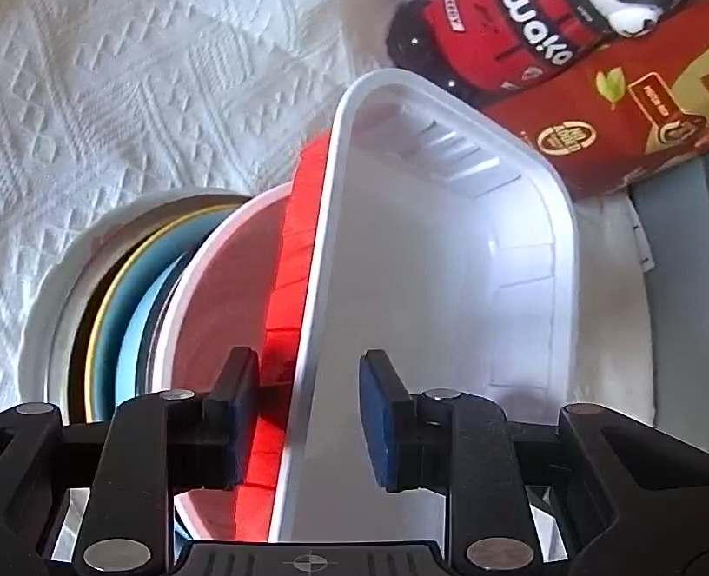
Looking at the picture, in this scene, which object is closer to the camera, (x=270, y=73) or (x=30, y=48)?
(x=30, y=48)

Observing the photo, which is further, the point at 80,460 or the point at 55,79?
the point at 55,79

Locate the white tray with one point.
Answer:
[446, 245]

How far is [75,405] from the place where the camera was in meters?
0.211

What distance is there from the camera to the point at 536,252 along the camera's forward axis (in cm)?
21.7

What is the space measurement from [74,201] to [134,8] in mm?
115

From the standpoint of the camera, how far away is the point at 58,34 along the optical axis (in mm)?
282

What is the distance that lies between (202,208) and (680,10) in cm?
31.6

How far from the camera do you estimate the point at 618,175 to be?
1.671ft

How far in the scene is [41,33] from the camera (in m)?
0.274

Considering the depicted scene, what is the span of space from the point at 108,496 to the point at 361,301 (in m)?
0.121

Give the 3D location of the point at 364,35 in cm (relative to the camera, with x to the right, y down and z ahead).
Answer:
(0.8, -17.6, 43.0)

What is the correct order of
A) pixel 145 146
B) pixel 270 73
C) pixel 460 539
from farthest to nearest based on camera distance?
pixel 270 73 > pixel 145 146 > pixel 460 539

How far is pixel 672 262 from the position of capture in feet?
1.945

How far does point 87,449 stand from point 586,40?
0.399 metres

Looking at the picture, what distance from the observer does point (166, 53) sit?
1.076ft

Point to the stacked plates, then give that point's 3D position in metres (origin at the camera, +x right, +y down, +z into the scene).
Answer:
(124, 306), at (-0.080, 0.007, 0.218)

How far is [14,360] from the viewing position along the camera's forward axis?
251mm

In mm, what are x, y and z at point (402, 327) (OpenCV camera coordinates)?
(15, 12, 196)
